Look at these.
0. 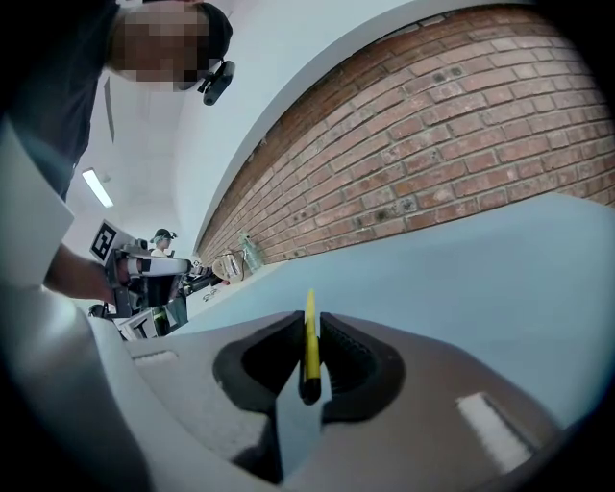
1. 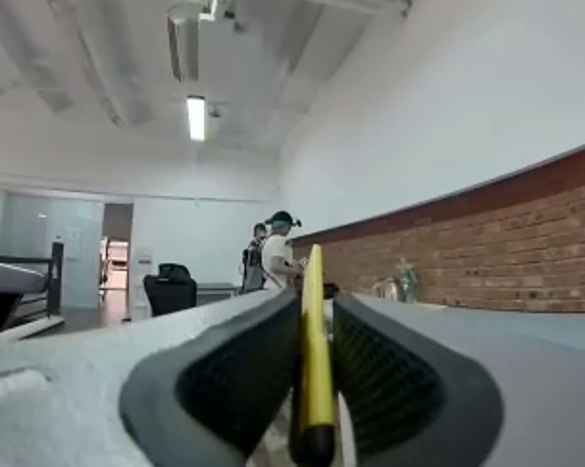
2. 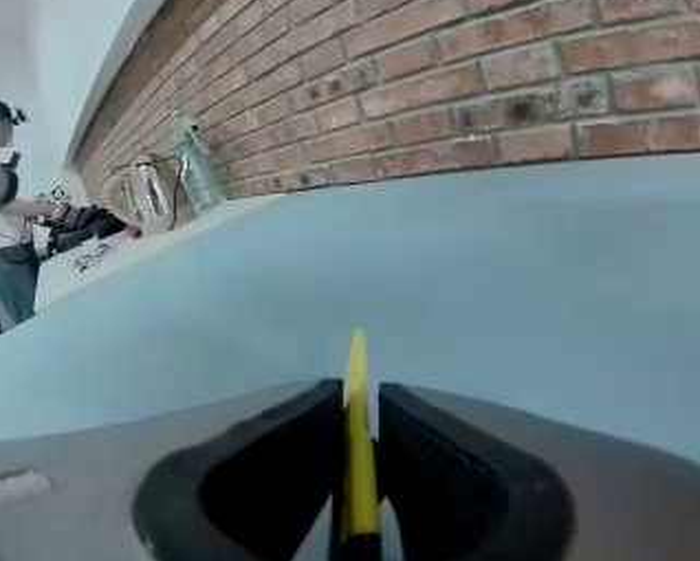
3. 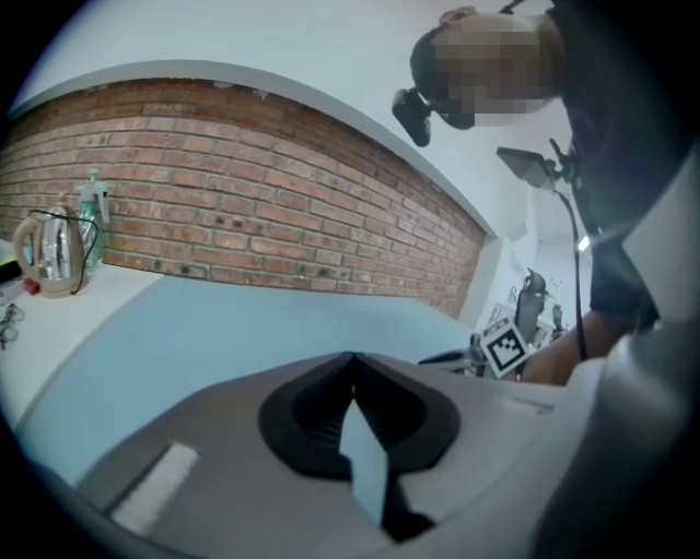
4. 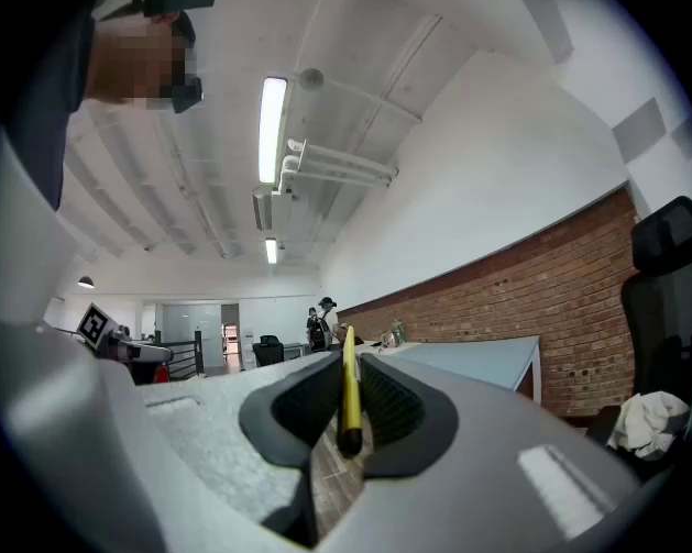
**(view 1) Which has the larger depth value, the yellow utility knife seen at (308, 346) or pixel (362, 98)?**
Pixel (362, 98) sits farther back.

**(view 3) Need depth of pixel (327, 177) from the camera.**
The depth is 54.8 cm.

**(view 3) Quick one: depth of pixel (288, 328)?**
I'd estimate 39.2 cm.

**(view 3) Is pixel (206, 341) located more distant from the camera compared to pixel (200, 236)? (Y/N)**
N

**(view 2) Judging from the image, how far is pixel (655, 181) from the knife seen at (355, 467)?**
I get 40.1 cm.

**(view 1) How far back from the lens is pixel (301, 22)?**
212.0 cm from the camera.

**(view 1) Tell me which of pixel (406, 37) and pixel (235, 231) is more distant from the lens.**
The more distant is pixel (235, 231).

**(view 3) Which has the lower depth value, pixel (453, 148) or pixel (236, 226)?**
Looks like pixel (236, 226).

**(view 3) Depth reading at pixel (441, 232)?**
About 94.7 cm from the camera.

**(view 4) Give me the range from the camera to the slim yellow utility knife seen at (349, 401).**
Close to 8.5 cm.

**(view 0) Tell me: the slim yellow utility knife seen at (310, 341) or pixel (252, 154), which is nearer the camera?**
The closer one is the slim yellow utility knife seen at (310, 341).

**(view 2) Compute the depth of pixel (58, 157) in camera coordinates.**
It's about 248.8 cm away.

